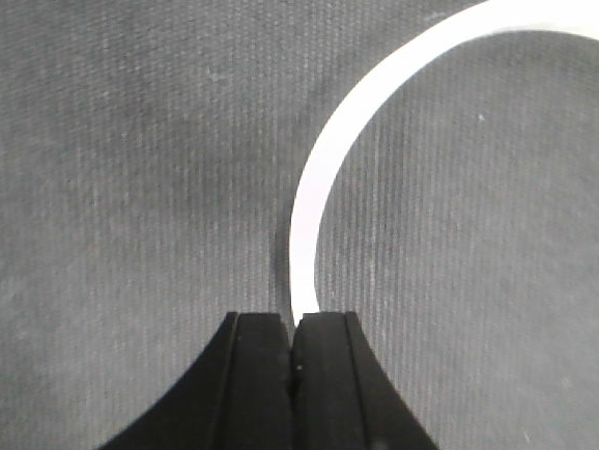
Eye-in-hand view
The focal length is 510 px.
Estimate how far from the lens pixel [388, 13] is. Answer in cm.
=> 15.6 centimeters
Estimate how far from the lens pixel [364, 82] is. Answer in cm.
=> 15.9 centimeters
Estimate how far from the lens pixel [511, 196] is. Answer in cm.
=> 17.0 centimeters
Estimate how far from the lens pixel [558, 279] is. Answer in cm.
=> 17.6 centimeters
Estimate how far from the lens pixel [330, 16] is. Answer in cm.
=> 15.6 centimeters
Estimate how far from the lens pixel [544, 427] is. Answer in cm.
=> 18.6 centimeters
